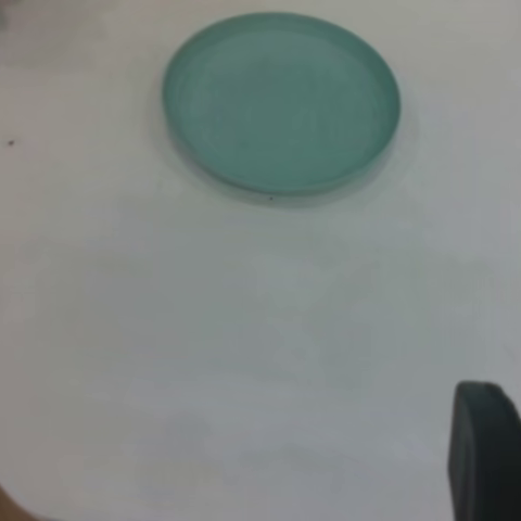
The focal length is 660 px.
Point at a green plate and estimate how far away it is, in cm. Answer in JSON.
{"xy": [281, 102], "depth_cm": 58.1}
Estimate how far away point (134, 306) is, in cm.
47.1
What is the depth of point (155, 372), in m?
0.45
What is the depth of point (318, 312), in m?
0.48
